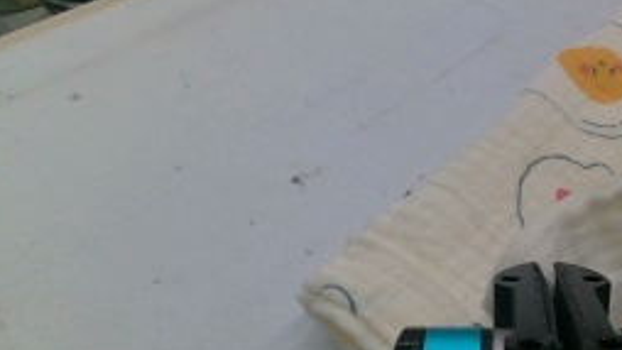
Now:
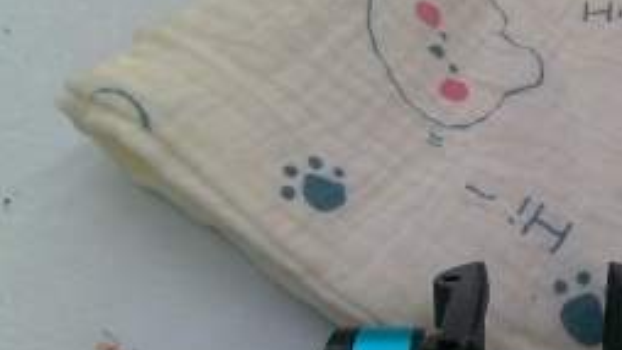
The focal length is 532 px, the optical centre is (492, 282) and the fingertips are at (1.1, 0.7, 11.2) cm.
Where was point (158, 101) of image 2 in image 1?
[362, 290]
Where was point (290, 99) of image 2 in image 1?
[457, 278]
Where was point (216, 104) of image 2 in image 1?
[402, 288]
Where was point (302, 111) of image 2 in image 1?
[467, 287]
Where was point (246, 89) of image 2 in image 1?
[424, 274]
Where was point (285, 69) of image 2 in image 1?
[454, 256]
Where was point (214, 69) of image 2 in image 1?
[401, 262]
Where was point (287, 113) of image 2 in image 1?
[455, 290]
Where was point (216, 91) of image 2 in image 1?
[403, 279]
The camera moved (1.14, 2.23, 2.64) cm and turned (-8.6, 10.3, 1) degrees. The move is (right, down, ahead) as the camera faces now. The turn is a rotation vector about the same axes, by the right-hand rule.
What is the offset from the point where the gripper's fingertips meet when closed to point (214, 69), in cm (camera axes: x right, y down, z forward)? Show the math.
Match in image 1: (401, 262)
Lens distortion: small
Corrected for the turn = (401, 262) rotated by (8.6, -10.3, -1) degrees = (294, 180)
Parallax in y = 180 - 69 = 111 px
Pixels from centre = 180 - 282 = -102 px
Depth = (focal length * move down - pixels from centre * move ahead) / parallax = (532 * 2.23 - (-102) * 2.64) / 111 = (1186.36 - (-269.28)) / 111 = 1455.64 / 111 = 13.1 cm
Right of the camera = (x - centre x) * depth / focal length = (214 - 492) * 13.1 / 532 = -6.8 cm
Down from the camera = (y - centre y) * depth / focal length = (69 - 282) * 13.1 / 532 = -5.2 cm
From the fingertips = (right, down, depth) - fingertips = (-6.8, -5.2, 13.1) - (1.1, 0.7, 11.2) = (-7.9, -5.9, 1.9) cm
Between the fingers? no
